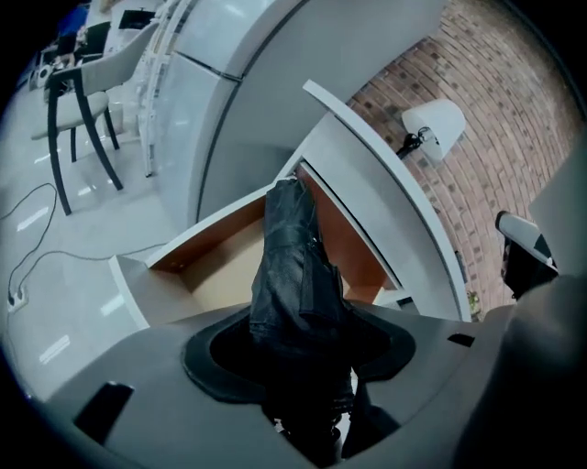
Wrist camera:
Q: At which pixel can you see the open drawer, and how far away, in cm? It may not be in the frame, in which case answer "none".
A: [215, 274], 23.8 centimetres
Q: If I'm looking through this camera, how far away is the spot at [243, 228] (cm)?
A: Its depth is about 28.4 centimetres.
